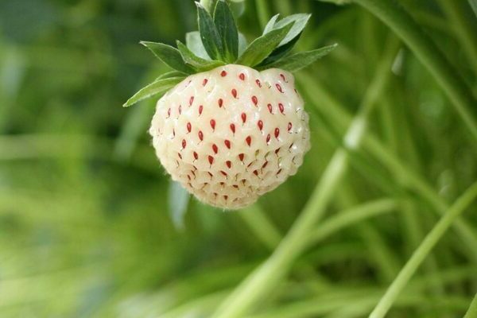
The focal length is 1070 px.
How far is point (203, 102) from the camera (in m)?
0.169
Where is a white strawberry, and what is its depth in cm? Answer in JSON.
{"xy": [232, 133], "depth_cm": 16.8}
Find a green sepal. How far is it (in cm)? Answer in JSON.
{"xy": [300, 60], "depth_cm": 17.5}
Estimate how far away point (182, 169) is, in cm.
17.4
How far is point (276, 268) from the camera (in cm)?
25.0
